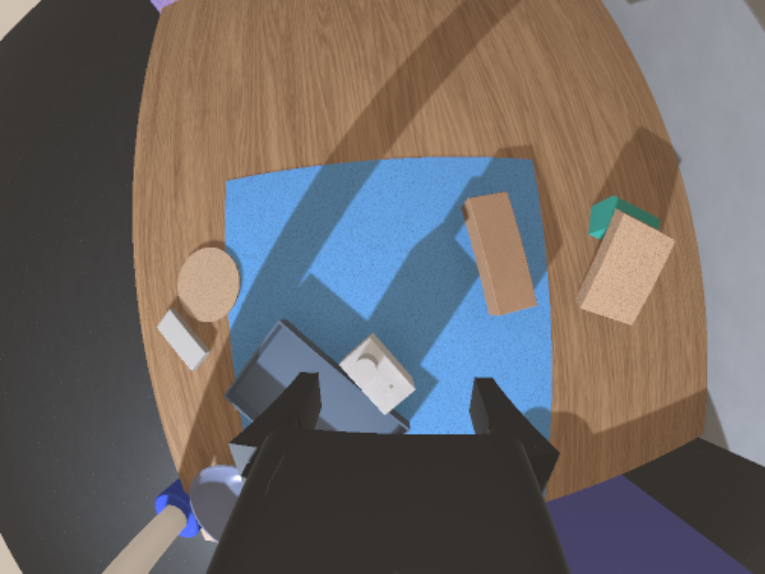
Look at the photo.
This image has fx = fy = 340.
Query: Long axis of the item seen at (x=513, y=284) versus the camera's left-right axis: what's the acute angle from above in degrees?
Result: ~76°
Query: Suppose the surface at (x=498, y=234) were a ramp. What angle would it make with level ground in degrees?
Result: ~0°
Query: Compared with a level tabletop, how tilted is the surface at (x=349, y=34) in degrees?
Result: ~0°
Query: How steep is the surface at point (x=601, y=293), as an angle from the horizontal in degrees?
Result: ~31°
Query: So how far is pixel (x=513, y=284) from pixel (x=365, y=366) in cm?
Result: ~20.0 centimeters
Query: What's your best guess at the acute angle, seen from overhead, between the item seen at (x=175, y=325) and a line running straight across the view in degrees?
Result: ~45°
